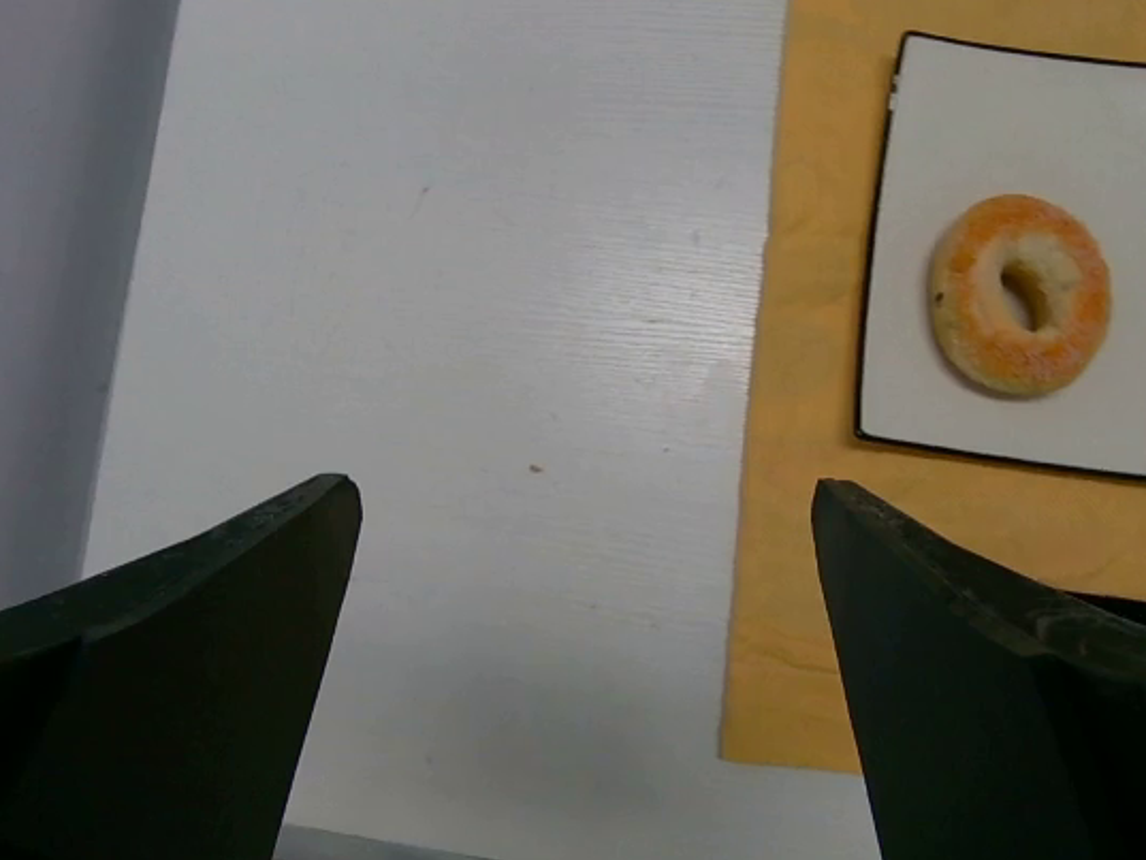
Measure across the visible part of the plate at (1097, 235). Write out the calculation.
Actual span ≈ 21.5 cm
Opposite edges: (1073, 469), (1116, 63)
Apparent span = √((1116 - 1073)² + (469 - 63)²) = 408 px
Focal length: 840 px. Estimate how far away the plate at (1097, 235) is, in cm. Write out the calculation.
Depth = focal length × actual span / apparent span = 840 × 21.5 / 408 = 44.3 cm
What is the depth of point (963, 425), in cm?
42.4
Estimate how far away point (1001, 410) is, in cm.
42.4
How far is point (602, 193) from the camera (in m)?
0.469
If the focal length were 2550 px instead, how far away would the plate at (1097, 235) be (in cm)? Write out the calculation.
Depth = focal length × actual span / apparent span = 2550 × 21.5 / 408 = 134.4 cm
